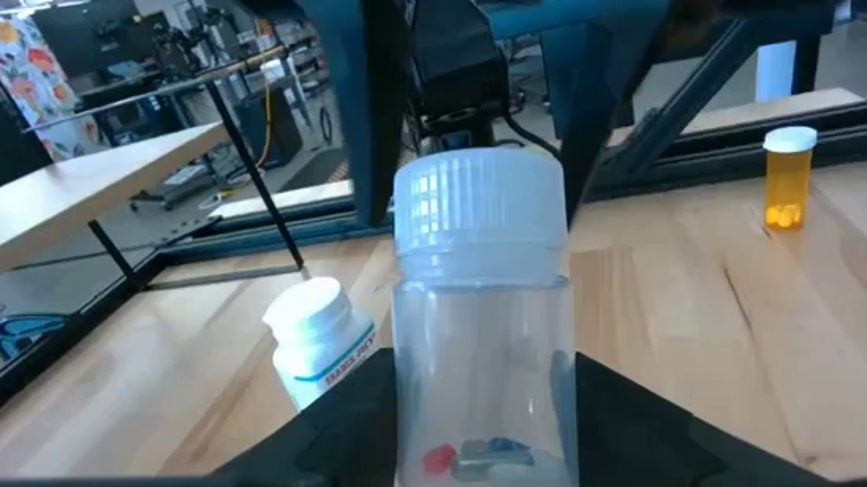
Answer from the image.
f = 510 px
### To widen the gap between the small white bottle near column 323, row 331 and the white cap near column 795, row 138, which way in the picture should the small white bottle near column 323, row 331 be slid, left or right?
left

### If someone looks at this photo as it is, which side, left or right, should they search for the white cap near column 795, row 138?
right

